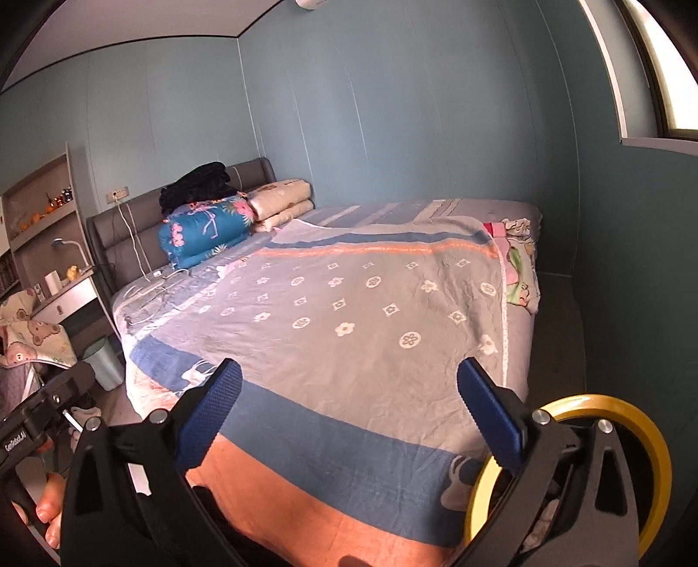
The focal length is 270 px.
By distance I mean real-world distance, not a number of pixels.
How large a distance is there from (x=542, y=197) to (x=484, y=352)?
4.597ft

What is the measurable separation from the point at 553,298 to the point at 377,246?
3.599 feet

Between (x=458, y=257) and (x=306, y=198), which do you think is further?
(x=306, y=198)

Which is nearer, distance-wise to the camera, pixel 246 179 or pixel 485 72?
pixel 485 72

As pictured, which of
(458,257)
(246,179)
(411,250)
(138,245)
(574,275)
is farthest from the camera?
(246,179)

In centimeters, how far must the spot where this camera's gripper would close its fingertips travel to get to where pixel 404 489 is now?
25.4

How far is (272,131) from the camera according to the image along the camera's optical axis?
2.25m

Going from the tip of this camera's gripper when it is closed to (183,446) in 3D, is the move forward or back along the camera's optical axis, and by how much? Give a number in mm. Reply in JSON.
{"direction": "back", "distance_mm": 69}

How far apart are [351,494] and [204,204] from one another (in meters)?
1.80

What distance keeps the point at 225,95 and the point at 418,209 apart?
2279 millimetres

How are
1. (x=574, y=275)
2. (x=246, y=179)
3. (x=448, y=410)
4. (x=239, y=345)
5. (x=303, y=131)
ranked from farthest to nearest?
(x=246, y=179), (x=303, y=131), (x=574, y=275), (x=239, y=345), (x=448, y=410)

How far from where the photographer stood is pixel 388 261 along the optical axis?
2.730 feet

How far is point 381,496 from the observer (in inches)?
9.78

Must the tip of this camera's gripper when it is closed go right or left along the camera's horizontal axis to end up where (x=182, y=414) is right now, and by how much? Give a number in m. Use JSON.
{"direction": "left", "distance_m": 0.058}

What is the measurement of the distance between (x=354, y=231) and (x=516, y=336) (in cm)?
80.0

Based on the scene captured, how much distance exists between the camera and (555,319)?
41.85 inches

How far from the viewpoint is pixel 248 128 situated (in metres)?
2.31

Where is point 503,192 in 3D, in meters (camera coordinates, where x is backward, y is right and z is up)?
(-1.407, 0.946, 0.565)

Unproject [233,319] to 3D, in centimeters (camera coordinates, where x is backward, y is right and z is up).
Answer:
(-76.5, -36.1, -11.2)

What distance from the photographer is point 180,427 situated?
64mm

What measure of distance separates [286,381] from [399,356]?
0.732 ft

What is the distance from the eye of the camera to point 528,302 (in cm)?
53.9

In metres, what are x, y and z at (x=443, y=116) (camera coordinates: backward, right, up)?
(-1.385, 0.584, 1.055)

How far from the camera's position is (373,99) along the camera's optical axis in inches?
62.23

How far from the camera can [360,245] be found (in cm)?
101.3

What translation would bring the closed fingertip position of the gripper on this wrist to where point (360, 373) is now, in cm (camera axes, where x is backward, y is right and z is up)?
(-34.3, 1.7, -12.8)

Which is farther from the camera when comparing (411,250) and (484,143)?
(484,143)
